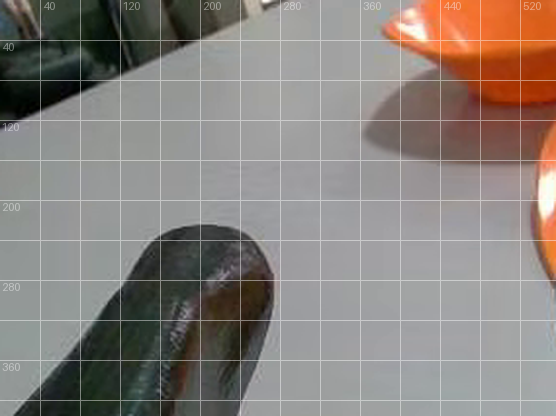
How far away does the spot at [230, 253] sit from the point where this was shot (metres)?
About 0.092 meters from the camera.
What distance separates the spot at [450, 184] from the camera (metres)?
Estimated at 0.409 meters.
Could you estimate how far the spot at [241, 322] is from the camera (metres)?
Approximately 0.094 meters.
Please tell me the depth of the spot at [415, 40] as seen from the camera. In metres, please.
The spot at [415, 40] sits about 0.499 meters away.
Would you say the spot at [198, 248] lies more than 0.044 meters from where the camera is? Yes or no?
Yes
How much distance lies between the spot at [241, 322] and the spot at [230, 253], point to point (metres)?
~0.009 meters
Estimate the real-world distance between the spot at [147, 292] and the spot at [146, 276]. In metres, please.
Around 0.004 meters, point to point.
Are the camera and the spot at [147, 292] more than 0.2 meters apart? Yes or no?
No
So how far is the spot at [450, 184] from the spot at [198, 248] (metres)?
Approximately 0.333 meters.
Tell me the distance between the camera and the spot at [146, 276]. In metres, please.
0.085 meters, roughly.
